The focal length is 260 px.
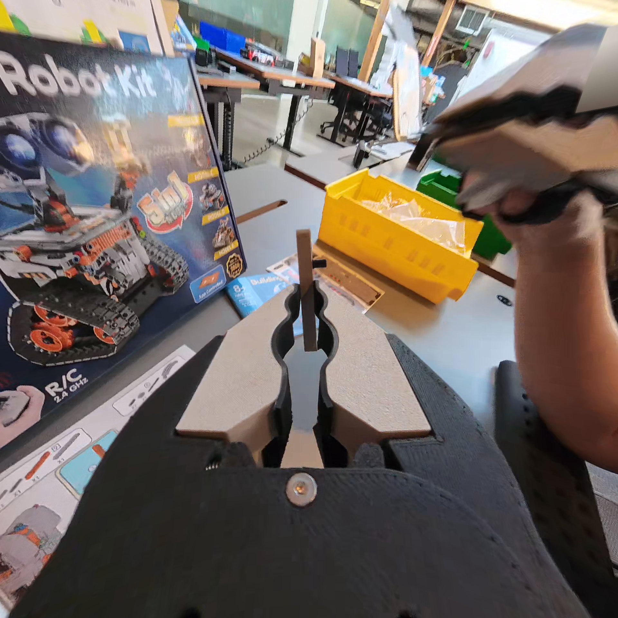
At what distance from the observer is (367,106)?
12.869ft

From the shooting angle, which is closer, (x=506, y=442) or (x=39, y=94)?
(x=39, y=94)

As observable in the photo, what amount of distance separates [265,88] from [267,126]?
1.836 metres

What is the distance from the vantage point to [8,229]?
0.163 metres

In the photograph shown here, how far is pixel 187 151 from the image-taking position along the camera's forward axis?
0.848 ft

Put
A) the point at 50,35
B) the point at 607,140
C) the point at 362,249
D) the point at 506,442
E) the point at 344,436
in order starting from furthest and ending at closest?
the point at 362,249
the point at 506,442
the point at 50,35
the point at 607,140
the point at 344,436

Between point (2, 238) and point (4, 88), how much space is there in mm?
87

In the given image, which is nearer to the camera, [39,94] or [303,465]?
[39,94]

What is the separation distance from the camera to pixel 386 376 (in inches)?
3.09

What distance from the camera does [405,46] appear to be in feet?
3.354

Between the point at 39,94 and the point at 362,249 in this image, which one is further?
the point at 362,249

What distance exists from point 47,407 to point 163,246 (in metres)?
0.158

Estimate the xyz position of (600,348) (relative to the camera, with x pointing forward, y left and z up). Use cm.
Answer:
(24.5, -27.5, -3.7)

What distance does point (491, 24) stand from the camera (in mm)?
4882

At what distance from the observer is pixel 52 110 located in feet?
0.560

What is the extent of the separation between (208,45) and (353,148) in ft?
5.407

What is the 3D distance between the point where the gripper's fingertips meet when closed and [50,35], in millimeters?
308

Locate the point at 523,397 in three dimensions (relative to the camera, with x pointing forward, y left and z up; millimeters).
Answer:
(350, -289, -120)

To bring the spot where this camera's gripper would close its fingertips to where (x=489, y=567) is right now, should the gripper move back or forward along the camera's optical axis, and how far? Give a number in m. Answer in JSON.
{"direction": "back", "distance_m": 0.112}

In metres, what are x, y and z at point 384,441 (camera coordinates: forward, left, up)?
(0.063, -0.018, -0.032)

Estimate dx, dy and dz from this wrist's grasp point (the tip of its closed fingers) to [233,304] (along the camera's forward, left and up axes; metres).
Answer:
(0.199, 0.102, -0.008)

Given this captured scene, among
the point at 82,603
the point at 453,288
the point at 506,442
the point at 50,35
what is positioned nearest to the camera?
the point at 82,603

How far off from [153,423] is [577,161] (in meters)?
0.193

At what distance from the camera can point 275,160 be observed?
2819 millimetres

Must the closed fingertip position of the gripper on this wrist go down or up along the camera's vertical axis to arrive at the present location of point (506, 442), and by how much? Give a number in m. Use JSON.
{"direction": "down", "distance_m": 0.168}

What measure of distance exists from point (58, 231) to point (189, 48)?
228.5 centimetres

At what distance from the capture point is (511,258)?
29.18 inches
